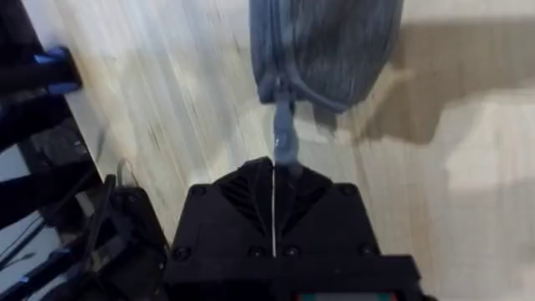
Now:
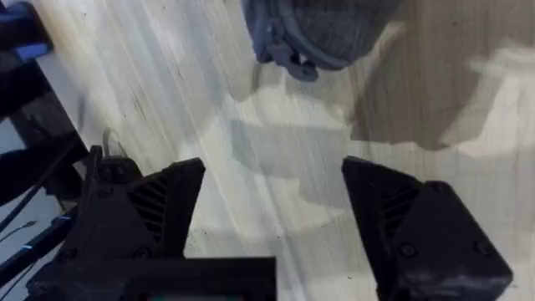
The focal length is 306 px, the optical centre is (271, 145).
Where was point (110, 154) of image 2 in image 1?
[123, 183]
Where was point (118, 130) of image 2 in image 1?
[132, 161]
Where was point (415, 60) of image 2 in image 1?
[403, 103]
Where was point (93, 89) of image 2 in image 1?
[113, 123]
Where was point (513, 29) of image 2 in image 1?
[483, 80]
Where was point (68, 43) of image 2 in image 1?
[96, 81]
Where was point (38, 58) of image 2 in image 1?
[67, 95]
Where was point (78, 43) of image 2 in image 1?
[105, 82]
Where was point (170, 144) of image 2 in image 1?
[180, 174]
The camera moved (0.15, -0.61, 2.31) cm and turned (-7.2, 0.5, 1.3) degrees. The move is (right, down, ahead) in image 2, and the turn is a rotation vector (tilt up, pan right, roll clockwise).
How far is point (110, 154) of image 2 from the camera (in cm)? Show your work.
Same point in image 1: (123, 183)
Lens distortion: small
Without the rotation = (123, 183) rotated by (7.2, -0.5, -1.3) degrees = (121, 148)
Parallax in x = 121 - 110 = 11 px
Pixels from centre = 121 - 271 = -150 px
Depth = (focal length · move right - pixels from centre · move ahead) / parallax = (306 · 0.15 - (-150) · 2.31) / 11 = (45.9 - (-346.5)) / 11 = 392.4 / 11 = 35.7 cm
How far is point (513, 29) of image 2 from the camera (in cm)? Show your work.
Same point in image 1: (483, 80)
Lens distortion: small
Without the rotation = (483, 80) rotated by (7.2, -0.5, -1.3) degrees = (485, 34)
Parallax in x = 485 - 513 = -28 px
Pixels from centre = 485 - 271 = 214 px
Depth = (focal length · move right - pixels from centre · move ahead) / parallax = (306 · 0.15 - 214 · 2.31) / (-28) = (45.9 - 494.34) / (-28) = -448.44 / (-28) = 16.0 cm
